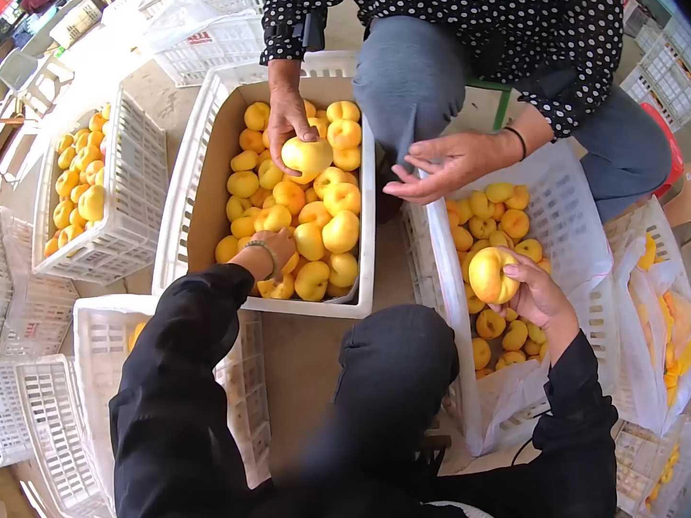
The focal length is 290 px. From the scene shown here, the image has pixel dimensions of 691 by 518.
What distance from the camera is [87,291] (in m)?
0.704

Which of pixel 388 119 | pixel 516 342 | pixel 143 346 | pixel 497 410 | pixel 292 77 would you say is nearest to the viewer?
pixel 143 346

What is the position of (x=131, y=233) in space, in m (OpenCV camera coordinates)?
(-0.490, -0.068, 0.545)

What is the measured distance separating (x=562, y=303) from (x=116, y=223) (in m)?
0.790

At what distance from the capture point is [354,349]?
0.323 metres

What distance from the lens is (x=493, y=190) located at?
60.3 centimetres

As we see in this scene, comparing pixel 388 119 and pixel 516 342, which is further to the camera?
pixel 516 342

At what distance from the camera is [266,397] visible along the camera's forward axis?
645 mm

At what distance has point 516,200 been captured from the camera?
60.4 cm

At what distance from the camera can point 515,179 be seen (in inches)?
23.28

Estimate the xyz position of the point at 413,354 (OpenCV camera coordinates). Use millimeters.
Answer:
(70, 96, 280)

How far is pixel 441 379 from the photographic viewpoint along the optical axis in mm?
301

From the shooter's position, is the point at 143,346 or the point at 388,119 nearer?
the point at 143,346

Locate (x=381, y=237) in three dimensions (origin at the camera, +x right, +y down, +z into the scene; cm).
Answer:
(8.7, -5.1, 70.0)

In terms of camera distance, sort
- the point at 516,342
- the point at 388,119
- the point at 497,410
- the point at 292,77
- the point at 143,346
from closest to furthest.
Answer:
the point at 143,346 < the point at 388,119 < the point at 497,410 < the point at 292,77 < the point at 516,342

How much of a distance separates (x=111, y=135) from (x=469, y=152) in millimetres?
739

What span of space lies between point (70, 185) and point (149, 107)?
529 mm

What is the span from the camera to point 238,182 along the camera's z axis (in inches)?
23.64

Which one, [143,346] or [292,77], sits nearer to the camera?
[143,346]

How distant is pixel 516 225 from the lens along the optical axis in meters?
0.608

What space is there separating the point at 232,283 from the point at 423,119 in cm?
29.3

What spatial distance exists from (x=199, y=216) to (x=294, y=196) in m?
0.201

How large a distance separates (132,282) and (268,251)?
62.4cm
